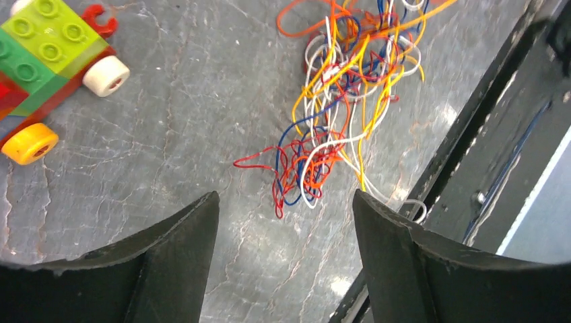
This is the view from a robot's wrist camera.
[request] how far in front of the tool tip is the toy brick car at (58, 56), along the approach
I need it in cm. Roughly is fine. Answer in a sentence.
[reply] The toy brick car at (58, 56) lies ahead of the gripper tips, along the gripper axis, by 6 centimeters.
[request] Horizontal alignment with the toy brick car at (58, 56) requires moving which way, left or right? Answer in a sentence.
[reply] Relative to the end effector, the toy brick car at (58, 56) falls on the left.
